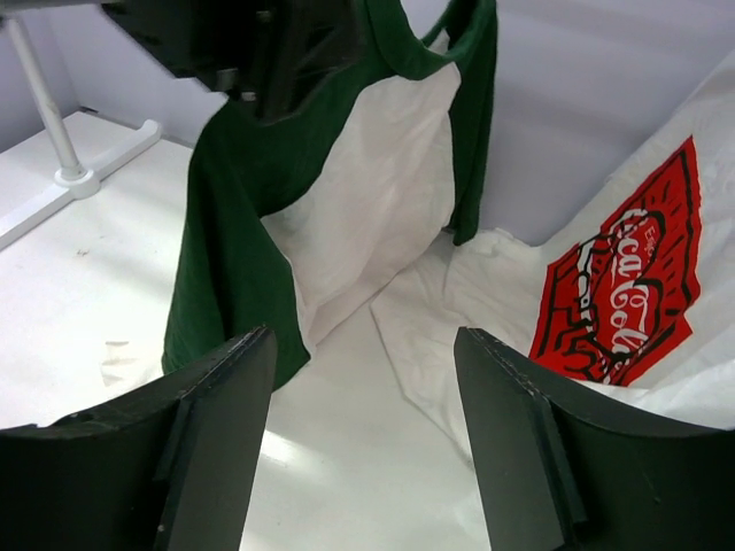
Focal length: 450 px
dist pixel [151, 74] to pixel [446, 439] (centimetres) = 76.2
pixel [446, 439] observed depth (centimetres) = 49.4
pixel [664, 465]-pixel [643, 36] closer to camera = pixel [664, 465]
est. distance pixel [643, 36] to pixel [580, 444] (centimetres) = 59.0
pixel [402, 348] / pixel [664, 465] distance (centimetres) = 52.2
pixel [402, 348] camera range (centimetres) = 56.2
depth of pixel [151, 74] (centimetres) = 78.4
pixel [580, 444] distance to camera (centimetres) = 6.2
